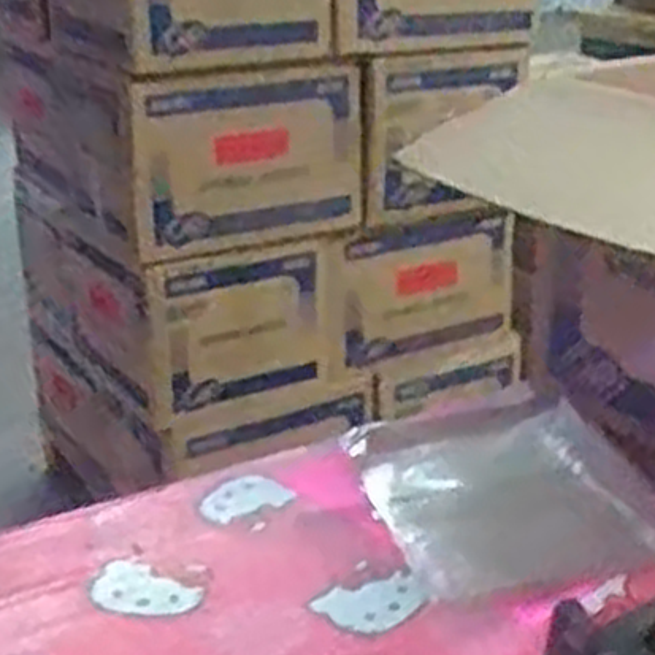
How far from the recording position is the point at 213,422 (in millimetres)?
2326

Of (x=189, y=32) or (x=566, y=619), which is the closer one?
(x=566, y=619)

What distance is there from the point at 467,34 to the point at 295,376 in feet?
2.405

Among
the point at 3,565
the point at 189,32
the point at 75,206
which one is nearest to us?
the point at 3,565

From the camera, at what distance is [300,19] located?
2197mm

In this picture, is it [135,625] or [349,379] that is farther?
[349,379]

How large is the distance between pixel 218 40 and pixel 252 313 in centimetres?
50.4

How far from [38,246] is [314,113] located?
83.1 cm

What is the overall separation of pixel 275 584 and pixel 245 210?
1410 mm

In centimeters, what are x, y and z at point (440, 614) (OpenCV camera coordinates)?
(7.7, 19.5, 84.8)

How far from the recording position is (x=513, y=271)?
246.9cm

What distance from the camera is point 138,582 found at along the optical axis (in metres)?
0.890

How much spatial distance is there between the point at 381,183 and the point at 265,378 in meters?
0.430

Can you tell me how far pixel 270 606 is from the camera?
0.867 meters

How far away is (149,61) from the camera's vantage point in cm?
209.9

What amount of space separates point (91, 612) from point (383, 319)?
1623 millimetres

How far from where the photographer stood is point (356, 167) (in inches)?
92.07

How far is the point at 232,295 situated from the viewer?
90.88 inches

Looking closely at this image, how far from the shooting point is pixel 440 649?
81.1 centimetres

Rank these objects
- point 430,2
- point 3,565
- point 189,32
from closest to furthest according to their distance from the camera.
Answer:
point 3,565 → point 189,32 → point 430,2

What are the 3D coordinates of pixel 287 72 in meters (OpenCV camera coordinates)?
(-0.069, -0.449, 2.196)

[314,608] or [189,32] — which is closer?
[314,608]

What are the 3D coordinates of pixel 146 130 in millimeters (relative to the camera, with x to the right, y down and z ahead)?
(-306, -334, 2132)
